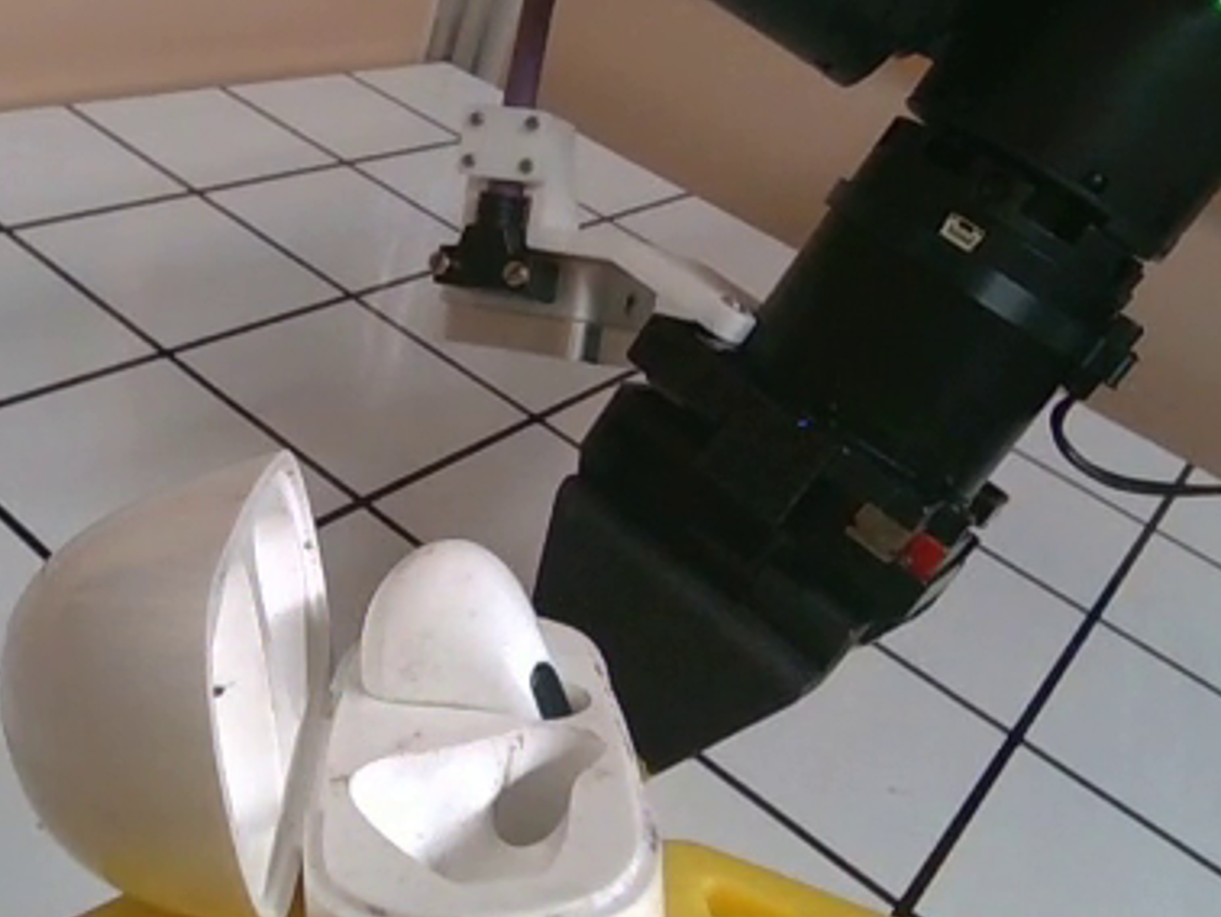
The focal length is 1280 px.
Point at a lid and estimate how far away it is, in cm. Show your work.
Location: (169, 647)
Opposite edges: (164, 495), (164, 905)
Size in the image = 905 - 495 = 410 px
Physical size ≈ 2.4 cm
Distance = focal length * physical size / size in the image = 1280 * 2.4 / 410 = 7.5 cm
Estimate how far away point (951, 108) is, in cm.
23.2
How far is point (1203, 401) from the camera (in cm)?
67.0
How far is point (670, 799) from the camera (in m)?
0.346
